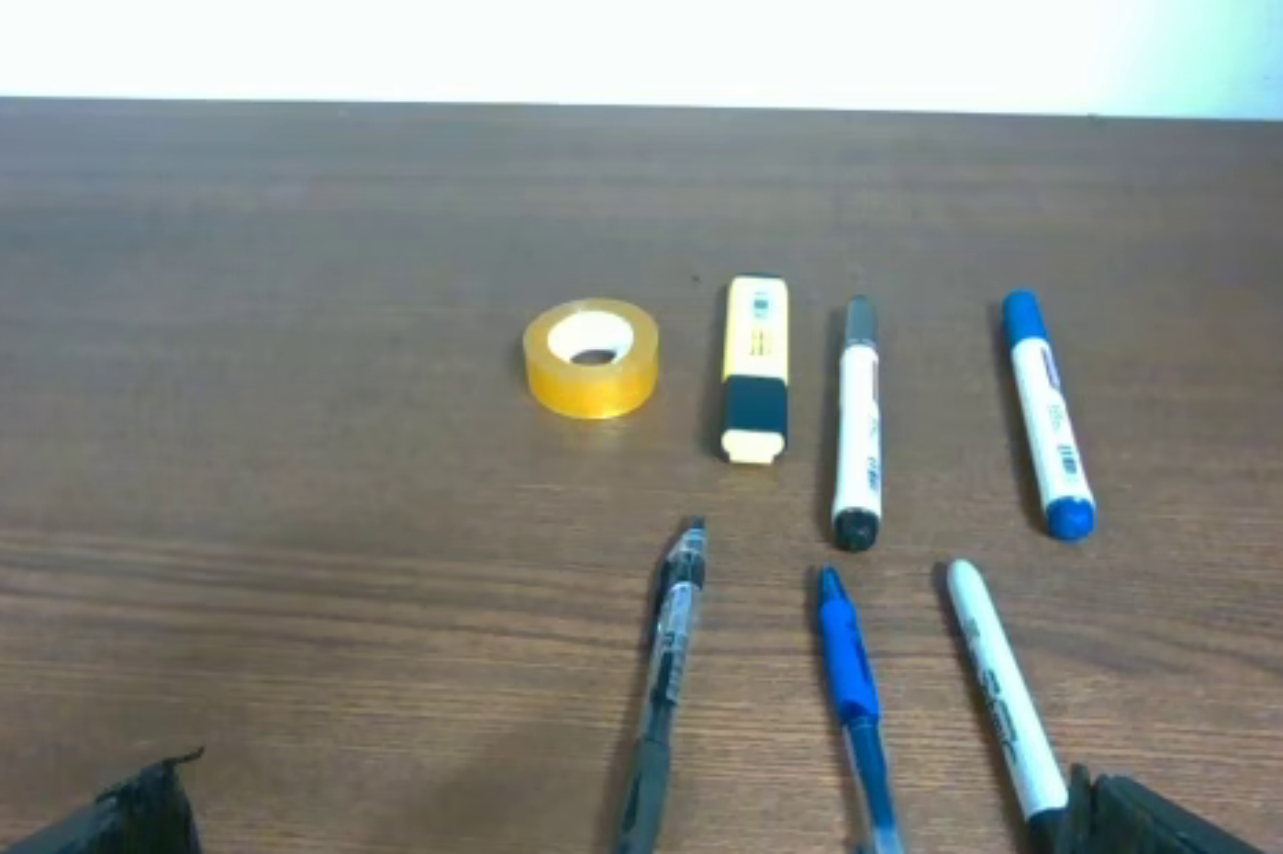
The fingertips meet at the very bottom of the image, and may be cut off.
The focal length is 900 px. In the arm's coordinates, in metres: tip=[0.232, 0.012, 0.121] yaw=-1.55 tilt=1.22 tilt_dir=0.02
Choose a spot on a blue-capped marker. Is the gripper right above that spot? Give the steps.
Blue-capped marker: at (1066, 494)
Going straight down, the gripper lands: below the picture
Gap right in the picture ≈ 0.142 m
Gap up in the picture ≈ 0.170 m
Picture right, in the arm's axes = (cos(yaw), sin(yaw)) = (cos(-1.55), sin(-1.55)) = (0.021, -1.000)
Picture up, in the arm's axes = (-sin(yaw), cos(yaw)) = (1.000, 0.021)
Move = gap right * picture right + gap up * picture up = 0.142 * (0.021, -1.000) + 0.170 * (1.000, 0.021) = (0.173, -0.138) m
New position = tip + move = (0.232, 0.012) + (0.173, -0.138) = (0.405, -0.126) m
Length of the move = sqrt(0.173^2 + (-0.138)^2) = 0.221 m
Lined up (within 0.02 m)? 0.221 >= 0.02, so no
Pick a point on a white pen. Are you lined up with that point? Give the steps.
White pen: at (857, 373)
Going straight down, the gripper lands: below the picture
Gap right in the picture ≈ 0.081 m
Gap up in the picture ≈ 0.234 m
Picture right, in the arm's axes = (cos(yaw), sin(yaw)) = (cos(-1.55), sin(-1.55)) = (0.021, -1.000)
Picture up, in the arm's axes = (-sin(yaw), cos(yaw)) = (1.000, 0.021)
Move = gap right * picture right + gap up * picture up = 0.081 * (0.021, -1.000) + 0.234 * (1.000, 0.021) = (0.236, -0.076) m
New position = tip + move = (0.232, 0.012) + (0.236, -0.076) = (0.468, -0.064) m
Length of the move = sqrt(0.236^2 + (-0.076)^2) = 0.248 m
Lined up (within 0.02 m)? 0.248 >= 0.02, so no
